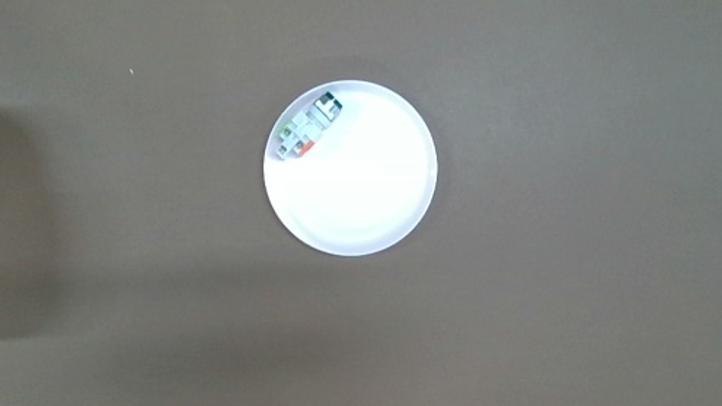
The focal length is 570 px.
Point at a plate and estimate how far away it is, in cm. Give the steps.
Position in the image: (357, 192)
Edges: (350, 80), (350, 255)
Size in pixels = 255 - 80 = 175 px
Real size ≈ 18.6 cm
Depth = focal length × real size / size in pixels = 570 × 18.6 / 175 = 60.6 cm
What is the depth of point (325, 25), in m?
0.594
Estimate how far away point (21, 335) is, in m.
0.641
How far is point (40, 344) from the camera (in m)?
0.643
